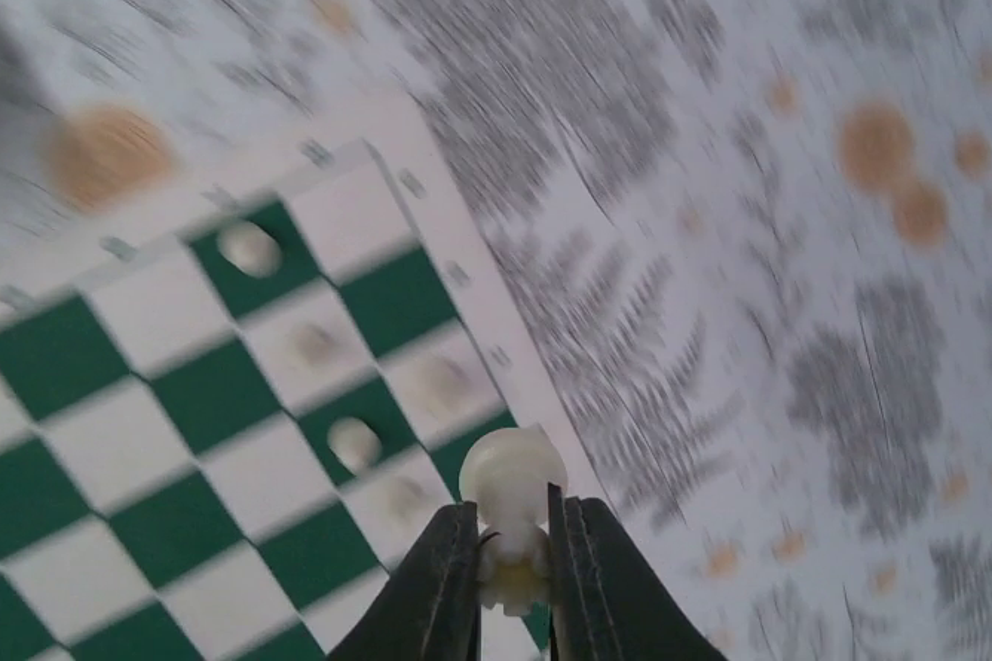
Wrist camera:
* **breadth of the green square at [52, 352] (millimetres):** 35
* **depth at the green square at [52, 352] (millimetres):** 217
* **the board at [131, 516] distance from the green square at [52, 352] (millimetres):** 64
